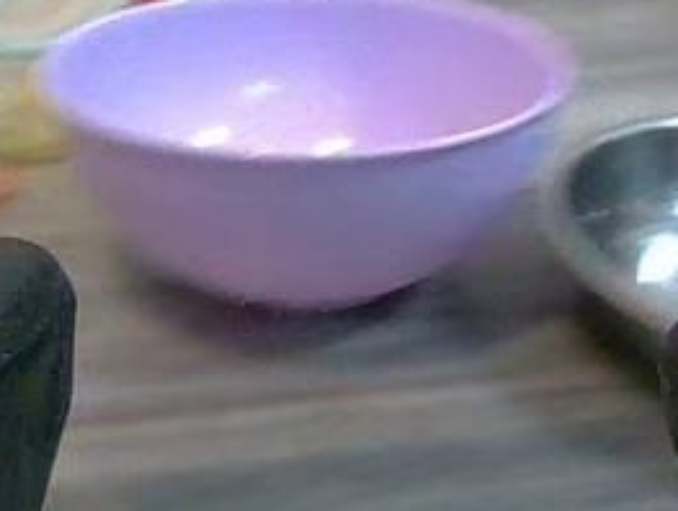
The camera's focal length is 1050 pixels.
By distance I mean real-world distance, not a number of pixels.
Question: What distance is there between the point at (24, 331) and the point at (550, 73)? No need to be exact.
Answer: A straight line from the point at (24, 331) to the point at (550, 73) would be 9 in long.

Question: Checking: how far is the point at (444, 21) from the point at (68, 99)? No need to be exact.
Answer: Measured in 3D, the distance from the point at (444, 21) to the point at (68, 99) is 5 in.

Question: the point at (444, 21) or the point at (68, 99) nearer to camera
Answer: Weighing the point at (444, 21) against the point at (68, 99) for camera distance, the nearer is the point at (68, 99).

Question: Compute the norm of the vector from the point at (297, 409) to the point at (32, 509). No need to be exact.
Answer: The point at (297, 409) and the point at (32, 509) sit about 6 in from each other.

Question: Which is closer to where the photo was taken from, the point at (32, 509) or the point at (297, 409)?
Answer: In the comparison between the point at (32, 509) and the point at (297, 409), the closer to the camera is the point at (32, 509).

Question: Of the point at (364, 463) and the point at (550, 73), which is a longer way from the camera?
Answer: Comparing the point at (364, 463) with the point at (550, 73), the object at greater depth is the point at (550, 73).

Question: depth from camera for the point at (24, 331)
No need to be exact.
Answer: By my estimate, the point at (24, 331) is 3 in from the camera.

